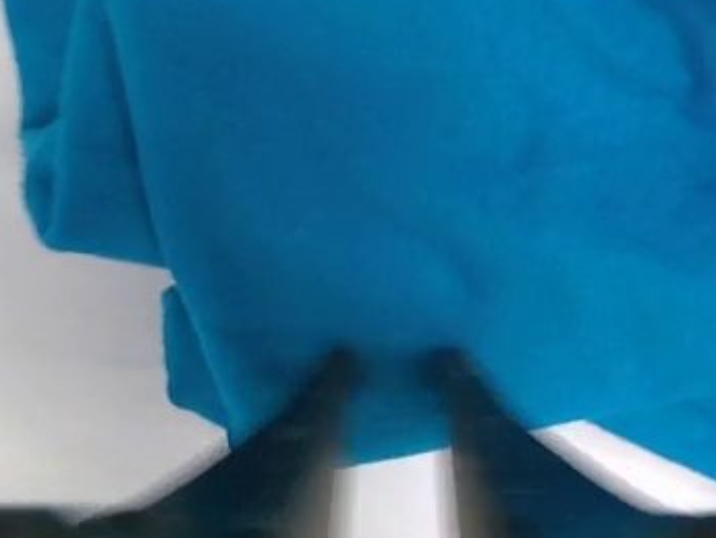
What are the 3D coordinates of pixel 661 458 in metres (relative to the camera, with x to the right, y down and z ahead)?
(0.067, 0.042, 0.176)

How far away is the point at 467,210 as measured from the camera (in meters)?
0.143

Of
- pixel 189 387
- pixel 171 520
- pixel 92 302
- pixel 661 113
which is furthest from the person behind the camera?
pixel 92 302

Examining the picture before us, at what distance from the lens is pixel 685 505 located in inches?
7.10

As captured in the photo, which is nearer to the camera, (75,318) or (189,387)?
(189,387)

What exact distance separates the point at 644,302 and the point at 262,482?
8.6cm

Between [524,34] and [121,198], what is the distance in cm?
7.8

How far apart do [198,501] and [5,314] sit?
13.2cm

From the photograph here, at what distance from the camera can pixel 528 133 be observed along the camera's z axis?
0.138 m

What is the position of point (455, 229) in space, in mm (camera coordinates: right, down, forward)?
(17, -7, 144)

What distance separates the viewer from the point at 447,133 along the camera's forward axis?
5.47 inches

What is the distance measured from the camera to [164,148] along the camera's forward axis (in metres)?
0.142

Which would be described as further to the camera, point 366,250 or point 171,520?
point 366,250

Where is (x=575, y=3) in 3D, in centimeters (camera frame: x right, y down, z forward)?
(3.6, -4.3, 13.1)

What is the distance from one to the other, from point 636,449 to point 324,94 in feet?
0.341

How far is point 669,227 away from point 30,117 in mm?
120

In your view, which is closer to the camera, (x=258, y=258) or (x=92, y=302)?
(x=258, y=258)

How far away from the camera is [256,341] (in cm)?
15.2

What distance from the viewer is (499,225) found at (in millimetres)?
143

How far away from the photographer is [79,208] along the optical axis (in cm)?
15.4

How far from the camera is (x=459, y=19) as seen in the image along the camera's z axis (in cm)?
13.2

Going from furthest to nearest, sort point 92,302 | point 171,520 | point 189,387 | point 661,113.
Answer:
point 92,302
point 189,387
point 661,113
point 171,520

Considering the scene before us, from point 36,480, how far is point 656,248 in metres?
0.165
